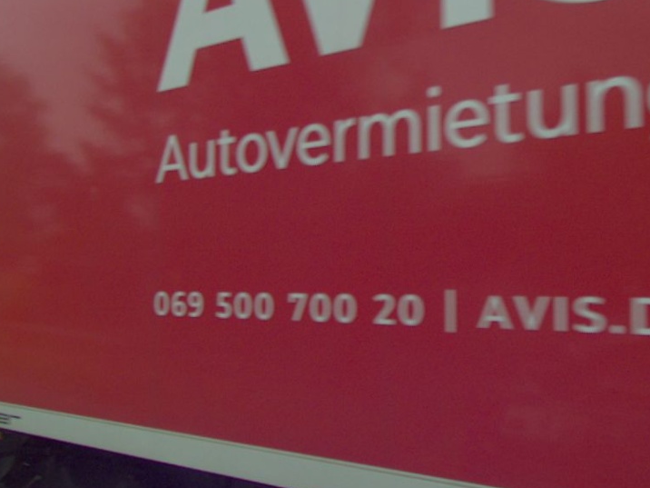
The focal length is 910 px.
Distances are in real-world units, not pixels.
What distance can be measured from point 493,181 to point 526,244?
0.19 meters

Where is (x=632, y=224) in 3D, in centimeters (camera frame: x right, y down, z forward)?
(66, -4, 196)

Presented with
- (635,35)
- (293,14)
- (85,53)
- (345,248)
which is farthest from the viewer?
(85,53)

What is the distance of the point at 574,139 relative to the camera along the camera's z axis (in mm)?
2083

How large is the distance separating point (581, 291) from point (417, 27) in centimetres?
81

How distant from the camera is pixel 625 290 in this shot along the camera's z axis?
1.98 m

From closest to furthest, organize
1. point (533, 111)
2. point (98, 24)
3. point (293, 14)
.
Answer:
point (533, 111) < point (293, 14) < point (98, 24)

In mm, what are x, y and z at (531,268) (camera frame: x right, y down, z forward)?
(480, 53, 2123)

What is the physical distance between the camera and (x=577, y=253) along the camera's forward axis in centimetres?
205

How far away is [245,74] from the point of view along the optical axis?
280 cm

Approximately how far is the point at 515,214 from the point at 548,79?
32 cm

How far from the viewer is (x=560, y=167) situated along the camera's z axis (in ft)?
6.90

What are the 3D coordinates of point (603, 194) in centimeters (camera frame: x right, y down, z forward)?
(62, -11, 203)

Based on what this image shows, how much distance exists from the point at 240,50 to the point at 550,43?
1046 millimetres

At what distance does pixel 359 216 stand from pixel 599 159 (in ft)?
2.23

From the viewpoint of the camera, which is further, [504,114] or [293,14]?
[293,14]

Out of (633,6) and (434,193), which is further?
(434,193)

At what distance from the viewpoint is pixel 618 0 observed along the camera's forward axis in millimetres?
2024

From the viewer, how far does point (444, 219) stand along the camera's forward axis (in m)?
2.30

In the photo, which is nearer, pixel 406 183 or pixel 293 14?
pixel 406 183

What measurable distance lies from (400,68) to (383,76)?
63mm

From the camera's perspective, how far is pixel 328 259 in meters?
2.49

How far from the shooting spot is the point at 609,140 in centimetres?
203
